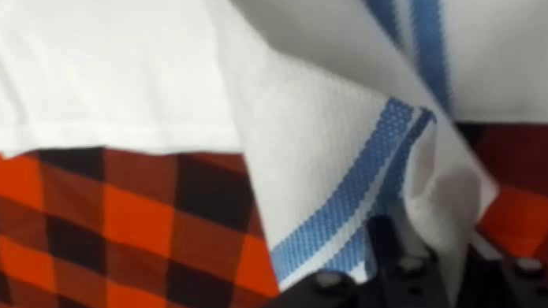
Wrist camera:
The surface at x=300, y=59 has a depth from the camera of 16.6 cm.
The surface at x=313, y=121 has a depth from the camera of 16.5 cm.
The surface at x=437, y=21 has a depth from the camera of 18.7 cm.
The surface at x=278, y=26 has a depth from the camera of 16.8 cm.
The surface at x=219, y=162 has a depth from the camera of 27.2 cm.
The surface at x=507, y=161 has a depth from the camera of 21.2 cm.
